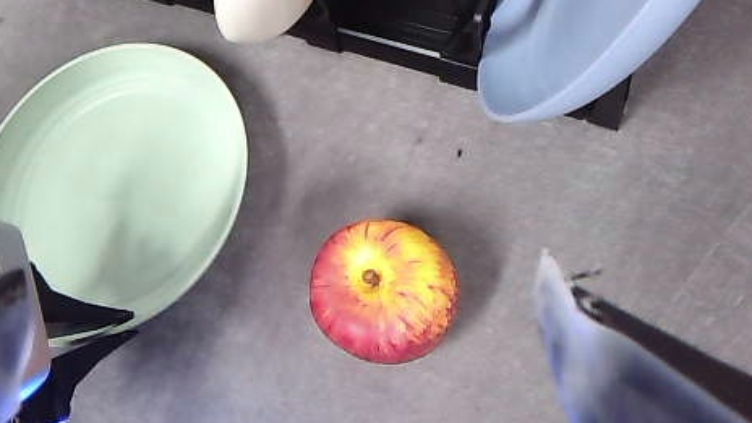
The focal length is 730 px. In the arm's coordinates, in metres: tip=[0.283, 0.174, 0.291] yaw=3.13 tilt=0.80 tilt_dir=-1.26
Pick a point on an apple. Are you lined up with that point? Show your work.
Apple: at (384, 286)
Going straight down, the gripper lands at: (450, 390)
Error right in the picture ≈ -0.020 m
Error up in the picture ≈ 0.043 m
Picture right, in the arm's axes = (cos(yaw), sin(yaw)) = (cos(3.13), sin(3.13)) = (-1.000, 0.012)
Picture up, in the arm's axes = (-sin(yaw), cos(yaw)) = (-0.012, -1.000)
Move = error right × picture right + error up × picture up = -0.020 × (-1.000, 0.012) + 0.043 × (-0.012, -1.000) = (0.019, -0.043) m
Goal = tip + move = (0.283, 0.174) + (0.019, -0.043) = (0.302, 0.131) m
Length of the move = √(0.019² + (-0.043)²) = 0.047 m
Lined up (within 0.02 m)? 0.047 ≥ 0.02, so no
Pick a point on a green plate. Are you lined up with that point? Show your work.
Green plate: at (114, 164)
Going straight down, the gripper lands at: (450, 390)
Error right in the picture ≈ -0.209 m
Error up in the picture ≈ 0.145 m
Picture right, in the arm's axes = (cos(yaw), sin(yaw)) = (cos(3.13), sin(3.13)) = (-1.000, 0.012)
Picture up, in the arm's axes = (-sin(yaw), cos(yaw)) = (-0.012, -1.000)
Move = error right × picture right + error up × picture up = -0.209 × (-1.000, 0.012) + 0.145 × (-0.012, -1.000) = (0.207, -0.148) m
Goal = tip + move = (0.283, 0.174) + (0.207, -0.148) = (0.490, 0.026) m
Length of the move = √(0.207² + (-0.148)²) = 0.254 m
Lined up (within 0.02 m)? 0.254 ≥ 0.02, so no
